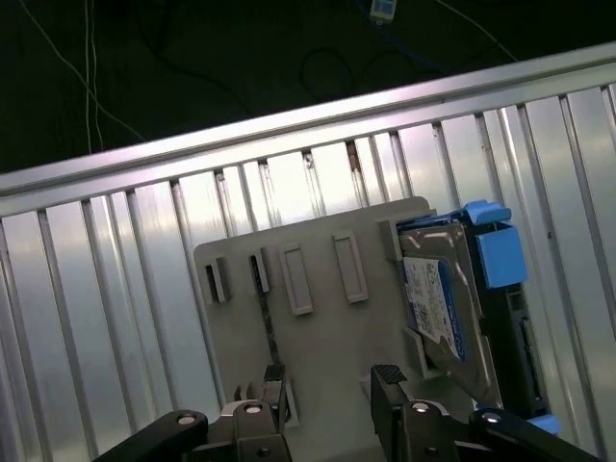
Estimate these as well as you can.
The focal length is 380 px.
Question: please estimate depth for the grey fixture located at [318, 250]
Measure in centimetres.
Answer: Around 33 centimetres

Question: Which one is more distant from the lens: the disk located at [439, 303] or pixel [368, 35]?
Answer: Pixel [368, 35]

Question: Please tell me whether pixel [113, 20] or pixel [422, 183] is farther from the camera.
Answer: Pixel [113, 20]

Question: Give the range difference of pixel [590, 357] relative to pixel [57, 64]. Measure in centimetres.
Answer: Around -83 centimetres

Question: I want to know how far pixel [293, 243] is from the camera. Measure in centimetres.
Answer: Around 32 centimetres

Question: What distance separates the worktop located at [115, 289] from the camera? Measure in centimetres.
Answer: Around 33 centimetres

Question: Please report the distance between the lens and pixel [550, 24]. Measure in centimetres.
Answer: Around 119 centimetres

